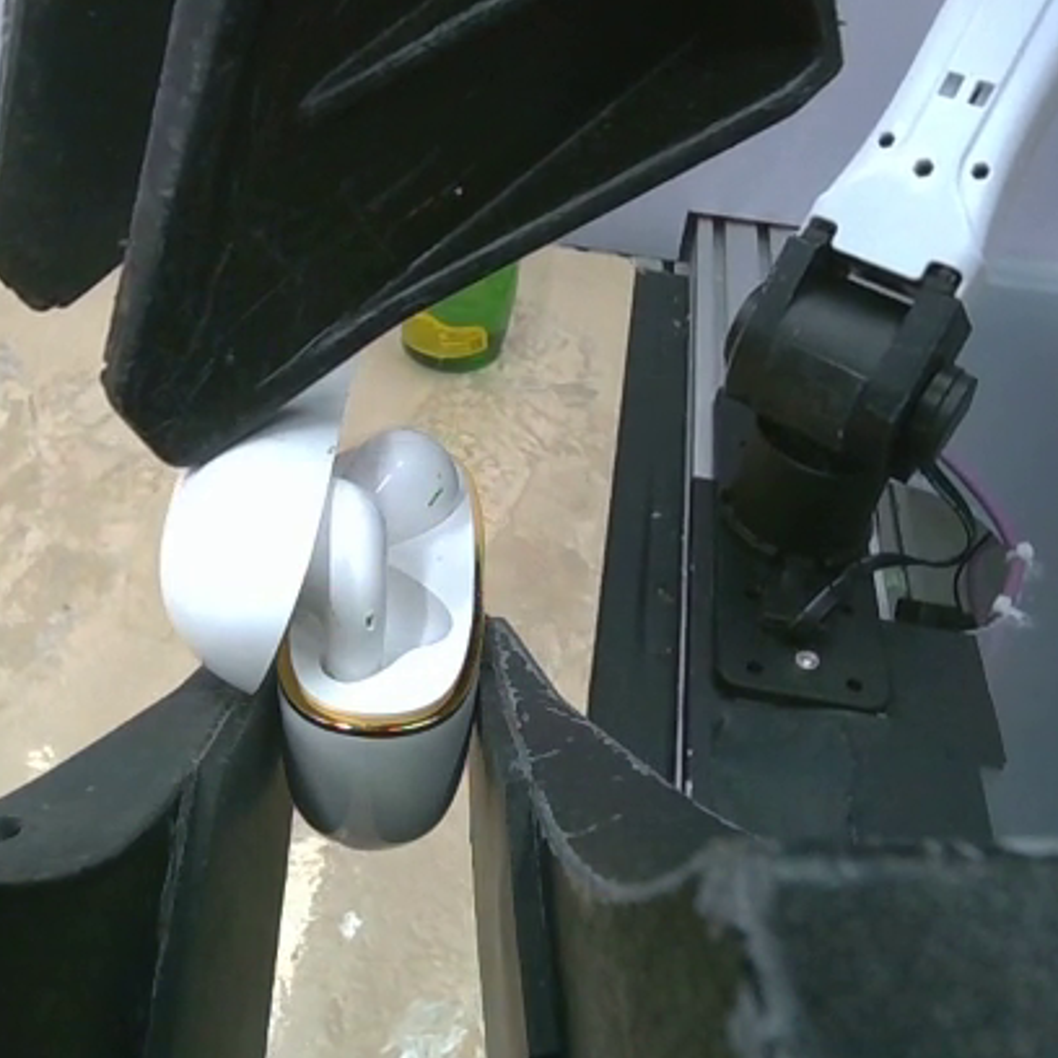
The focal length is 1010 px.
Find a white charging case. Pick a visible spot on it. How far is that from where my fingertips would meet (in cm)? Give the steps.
Where the fingertips would meet: at (383, 636), depth ≈ 14.8 cm
White charging case: at (374, 745), depth ≈ 10.3 cm
Ahead = object depth - fingertip depth = 10.3 - 14.8 = -4.5 cm
Right of the fingertips ≈ 0.2 cm
Down from the fingertips ≈ 0.4 cm
Straight-line distance = √(ahead² + right² + down²) = √((-4.5)² + 0.2² + 0.4²) = 4.5 cm
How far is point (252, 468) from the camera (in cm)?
10.3
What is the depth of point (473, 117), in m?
0.102
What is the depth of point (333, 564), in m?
0.102
